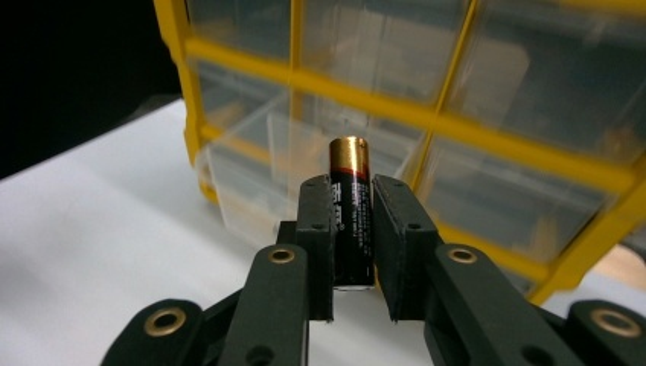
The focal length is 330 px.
Q1. Give me the range from the camera to pixel [625, 75].
A1. approximately 17 centimetres

Q2. i need the depth for pixel [320, 31]
A2. approximately 25 centimetres

Q3. Find the depth of the battery at [349, 206].
A3. approximately 9 centimetres

Q4. In this picture, how far from the camera is pixel [512, 43]?
A4. approximately 19 centimetres

